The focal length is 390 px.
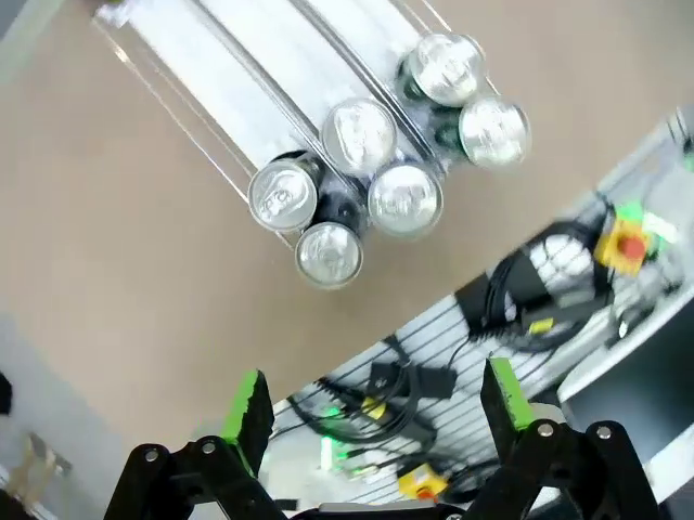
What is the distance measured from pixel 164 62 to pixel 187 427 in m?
0.503

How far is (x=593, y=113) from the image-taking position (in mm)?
361

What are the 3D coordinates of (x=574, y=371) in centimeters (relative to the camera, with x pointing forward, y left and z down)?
(61.4, -41.5, 19.5)

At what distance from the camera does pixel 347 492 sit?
64.5 centimetres

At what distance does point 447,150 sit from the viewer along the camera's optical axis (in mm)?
375

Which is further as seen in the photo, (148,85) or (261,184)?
(148,85)

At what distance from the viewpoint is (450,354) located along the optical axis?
2.091 feet

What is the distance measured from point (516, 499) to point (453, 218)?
36.4 cm

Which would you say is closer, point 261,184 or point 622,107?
point 261,184

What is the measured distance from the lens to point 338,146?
9.94 inches

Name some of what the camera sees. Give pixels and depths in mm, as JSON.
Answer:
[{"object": "near-end cans", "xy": [358, 135], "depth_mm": 249}]

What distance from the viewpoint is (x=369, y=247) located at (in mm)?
426

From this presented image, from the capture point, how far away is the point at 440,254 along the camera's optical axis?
425mm

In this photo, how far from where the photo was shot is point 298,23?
339 mm

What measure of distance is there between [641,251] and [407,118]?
0.392 metres

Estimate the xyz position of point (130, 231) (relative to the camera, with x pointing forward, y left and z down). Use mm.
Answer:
(426, 261, -40)

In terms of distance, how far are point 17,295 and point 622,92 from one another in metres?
0.893

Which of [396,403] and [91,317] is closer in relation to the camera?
[91,317]
